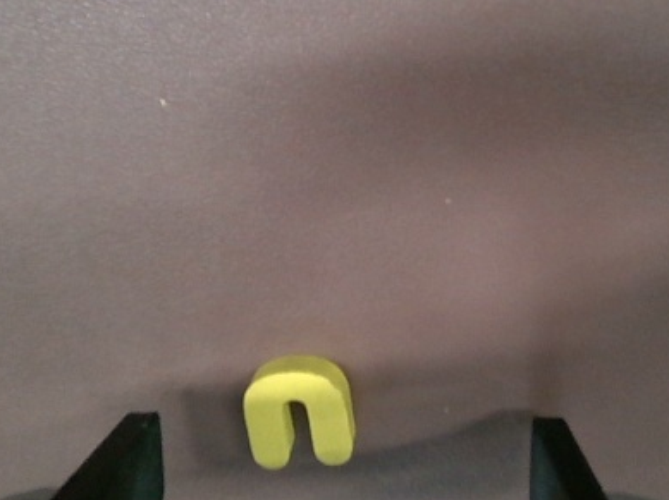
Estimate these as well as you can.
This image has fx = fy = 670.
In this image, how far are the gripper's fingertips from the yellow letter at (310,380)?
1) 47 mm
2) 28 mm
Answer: 2
